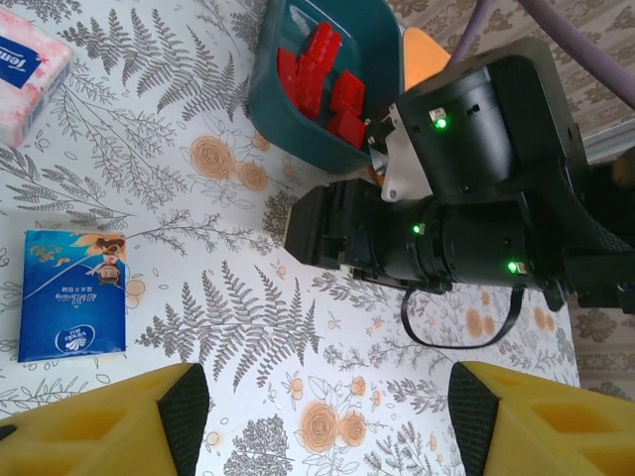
Which lies at a shorter distance from the camera: the spot at pixel 615,222 or the spot at pixel 514,333?
Answer:
The spot at pixel 615,222, it seems.
Taking depth into account, what's the distance between the spot at pixel 227,403 and the spot at pixel 615,222? [centimeters]
Answer:
~26.8cm
What's the camera-distance offset of the spot at pixel 381,209 beyond the spot at pixel 72,424? [centimeters]
Answer:
Roughly 20.7cm farther from the camera.
What is the true 3D distance from the spot at pixel 503,153 to the spot at pixel 514,333? [centimeters]
Answer:
It comes to 50.9cm.
Is the spot at pixel 227,403 less than 10cm away from where the picture was taken?
Answer:
No.
Length of the straight line joining the spot at pixel 72,424 and the spot at pixel 161,396? [centimeters]
Answer:
Just about 1.5cm.
depth of the spot at pixel 503,153 relative to the spot at pixel 161,396, how much more
[centimeters]
Answer:
By about 10.5cm.
